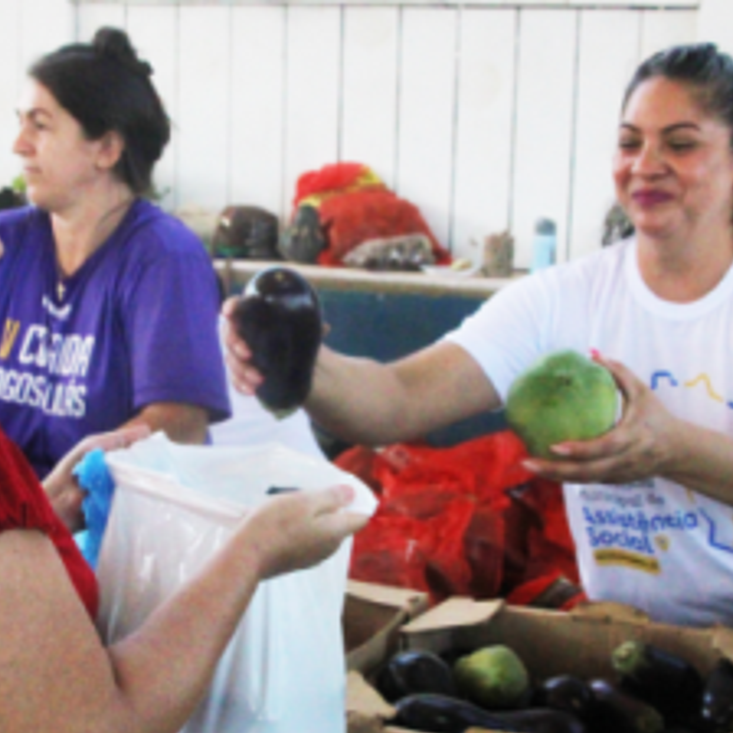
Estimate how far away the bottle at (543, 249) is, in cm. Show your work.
Edge pixels: (545, 217), (539, 270)
True size: about 20.4 cm
Size in pixels = sqrt((545 - 539)^2 + (270 - 217)^2) = 53 px
Focal length: about 1270 px
Distance from the camera = focal length * true size / size in pixels = 1270 * 20.4 / 53 = 488.8 cm
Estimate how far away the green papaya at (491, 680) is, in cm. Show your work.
Edge pixels: (454, 675), (529, 676)
True size: about 9.8 cm
Size in pixels = sqrt((529 - 454)^2 + (676 - 675)^2) = 75 px
Distance from the camera = focal length * true size / size in pixels = 1270 * 9.8 / 75 = 165.9 cm
